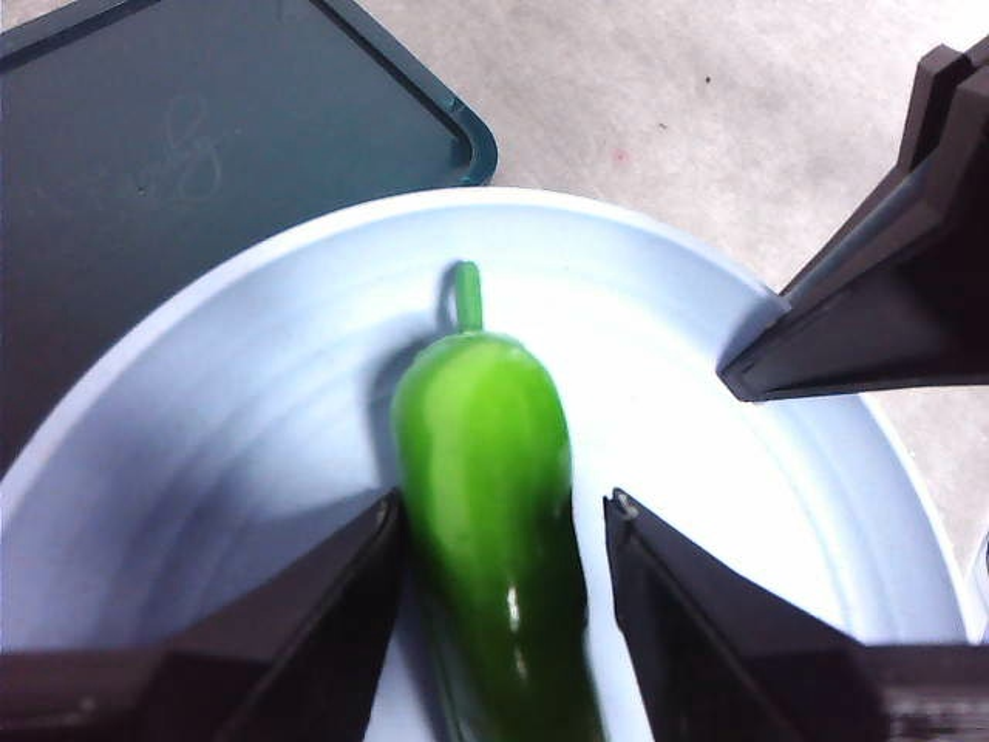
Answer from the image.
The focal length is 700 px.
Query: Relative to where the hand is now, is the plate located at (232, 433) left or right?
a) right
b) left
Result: b) left
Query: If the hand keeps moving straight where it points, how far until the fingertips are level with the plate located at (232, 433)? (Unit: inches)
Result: 0.3 in
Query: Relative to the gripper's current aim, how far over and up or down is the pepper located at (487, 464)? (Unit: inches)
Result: 0.1 in to the left, then 0.6 in up
